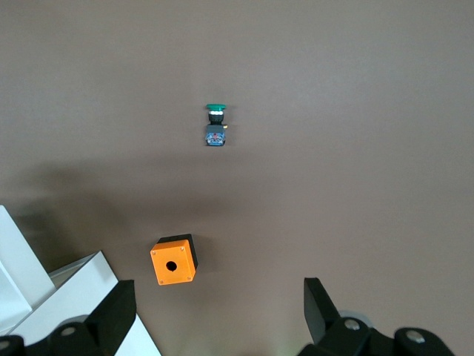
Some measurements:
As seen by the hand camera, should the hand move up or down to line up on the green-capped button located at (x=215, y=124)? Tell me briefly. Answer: Up, in its own frame.
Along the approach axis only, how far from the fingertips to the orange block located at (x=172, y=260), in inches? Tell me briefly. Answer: About 15.4 inches, forward only.
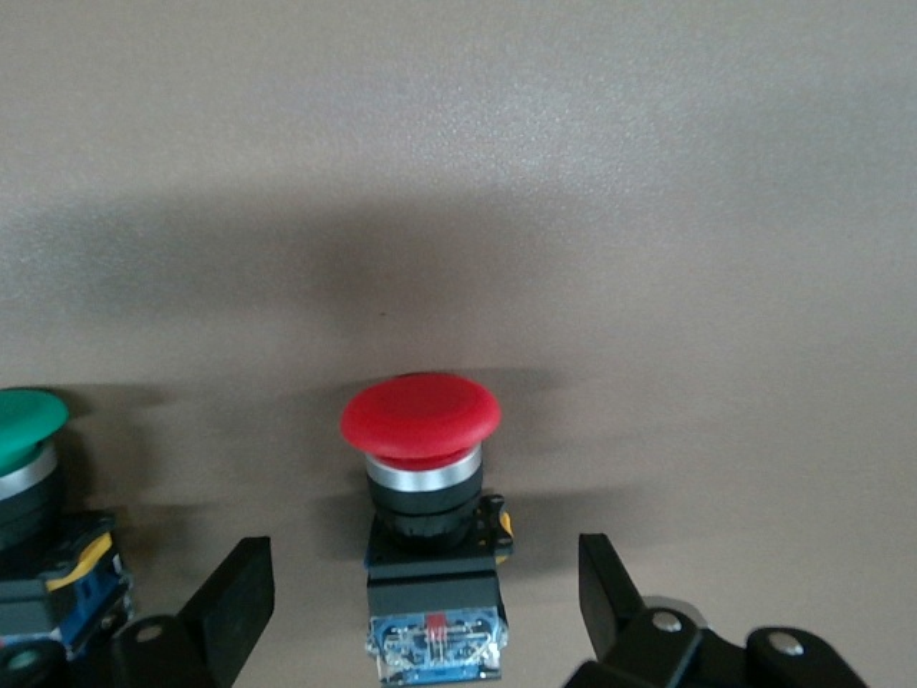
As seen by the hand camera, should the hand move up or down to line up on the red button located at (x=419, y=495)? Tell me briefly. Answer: Up, in its own frame.
